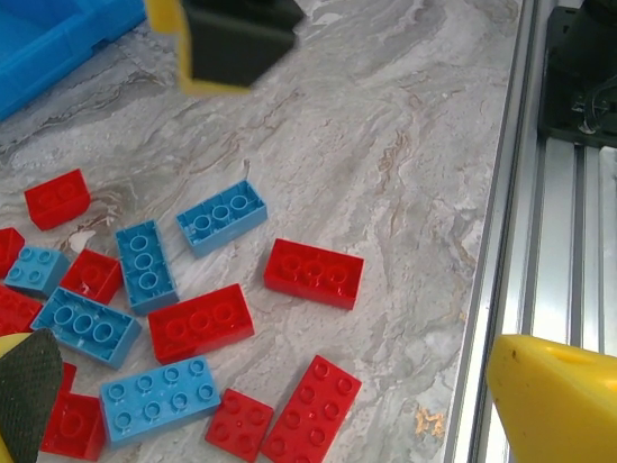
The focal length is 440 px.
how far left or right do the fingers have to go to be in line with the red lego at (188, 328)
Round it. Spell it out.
left by five centimetres
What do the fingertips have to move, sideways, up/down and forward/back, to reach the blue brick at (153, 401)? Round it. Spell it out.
left by six centimetres, down by fourteen centimetres, forward by ten centimetres
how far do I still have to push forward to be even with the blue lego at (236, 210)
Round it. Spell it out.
twenty-three centimetres
